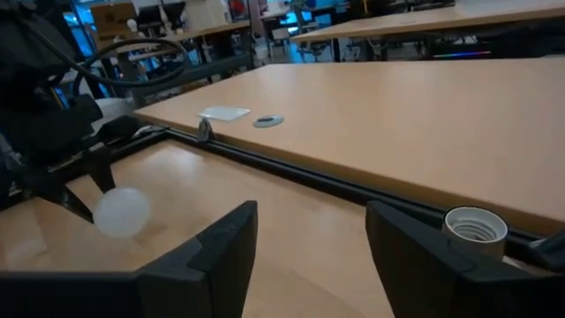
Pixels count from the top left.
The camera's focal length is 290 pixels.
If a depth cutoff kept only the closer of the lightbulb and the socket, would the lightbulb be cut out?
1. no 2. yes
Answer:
2. yes
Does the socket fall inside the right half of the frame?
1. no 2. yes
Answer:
2. yes
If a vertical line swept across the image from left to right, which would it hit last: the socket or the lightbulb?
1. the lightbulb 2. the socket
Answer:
2. the socket
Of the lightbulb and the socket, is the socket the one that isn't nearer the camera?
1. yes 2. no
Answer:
2. no
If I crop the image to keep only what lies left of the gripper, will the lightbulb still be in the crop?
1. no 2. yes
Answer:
2. yes
